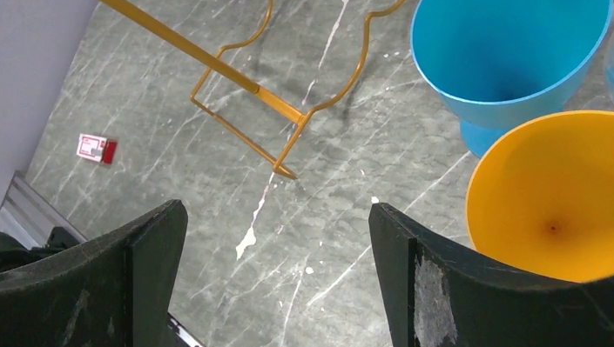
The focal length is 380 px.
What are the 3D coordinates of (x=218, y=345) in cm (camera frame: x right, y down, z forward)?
(-9.6, 18.5, 40.5)

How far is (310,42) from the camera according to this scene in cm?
42.1

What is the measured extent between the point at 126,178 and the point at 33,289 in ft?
1.667

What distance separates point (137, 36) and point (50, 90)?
22.7 centimetres

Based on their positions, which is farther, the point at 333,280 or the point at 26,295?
the point at 333,280

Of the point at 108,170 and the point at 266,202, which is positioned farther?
the point at 108,170

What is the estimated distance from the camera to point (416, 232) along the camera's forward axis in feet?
0.348

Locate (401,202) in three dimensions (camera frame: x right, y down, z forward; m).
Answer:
(0.084, 0.026, 0.344)

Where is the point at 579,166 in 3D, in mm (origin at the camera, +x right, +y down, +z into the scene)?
(132, -3, 187)

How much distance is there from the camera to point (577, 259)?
0.744ft

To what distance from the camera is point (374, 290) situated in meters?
0.340

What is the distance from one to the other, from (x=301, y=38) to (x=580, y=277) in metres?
0.338

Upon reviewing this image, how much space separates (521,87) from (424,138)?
0.311 feet

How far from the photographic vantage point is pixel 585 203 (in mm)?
212

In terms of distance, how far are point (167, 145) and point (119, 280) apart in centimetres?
43.5

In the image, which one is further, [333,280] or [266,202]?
[266,202]

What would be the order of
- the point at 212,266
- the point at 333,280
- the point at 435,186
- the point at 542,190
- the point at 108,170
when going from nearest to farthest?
1. the point at 542,190
2. the point at 435,186
3. the point at 333,280
4. the point at 212,266
5. the point at 108,170

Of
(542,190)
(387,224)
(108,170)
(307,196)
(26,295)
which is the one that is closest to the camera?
(26,295)

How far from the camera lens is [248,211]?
418 millimetres

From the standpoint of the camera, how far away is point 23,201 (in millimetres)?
639

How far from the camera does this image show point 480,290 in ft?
0.212

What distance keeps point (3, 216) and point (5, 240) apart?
0.943 feet

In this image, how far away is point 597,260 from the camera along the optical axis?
217 mm
